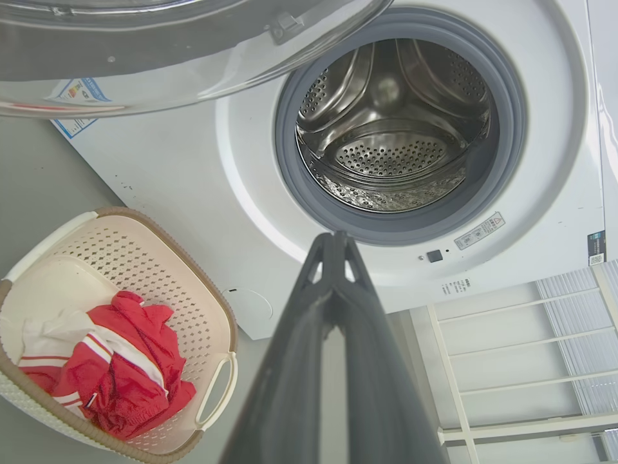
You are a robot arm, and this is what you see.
Subtracting the depth of point <225, 270> from that of point <571, 401> gives 999 millimetres.
Subtracting the depth of point <132, 425> from that of point <571, 285> gives 1332 millimetres.
Subtracting the depth of point <550, 162> from that of point <53, 173> gives 132 millimetres.
The z-distance from the camera to point <246, 299> is 677 millimetres.
Measured in 3D, the distance from point <246, 299> to point <53, 173> is 394 millimetres.
Between point <225, 270> and point <571, 285>, the distance is 2065 millimetres.
